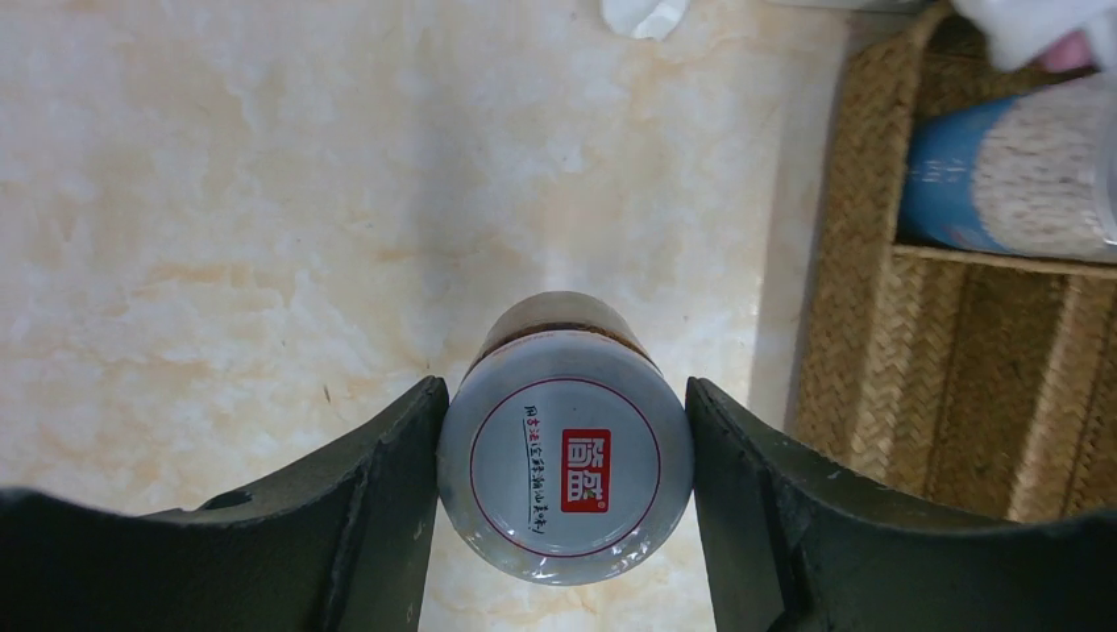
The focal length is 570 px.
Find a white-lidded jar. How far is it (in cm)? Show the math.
Pixel: (564, 444)
Edges: (459, 390), (686, 503)
Apparent size = sqrt((686 - 459)^2 + (503 - 390)^2) = 254 px
Physical size ≈ 5.8 cm
Distance from the camera = focal length * physical size / apparent size = 570 * 5.8 / 254 = 13.0 cm
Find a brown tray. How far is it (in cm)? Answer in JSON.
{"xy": [955, 402], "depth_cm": 30.1}
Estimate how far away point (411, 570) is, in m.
0.109
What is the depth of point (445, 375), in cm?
30.1
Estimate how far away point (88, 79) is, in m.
0.271
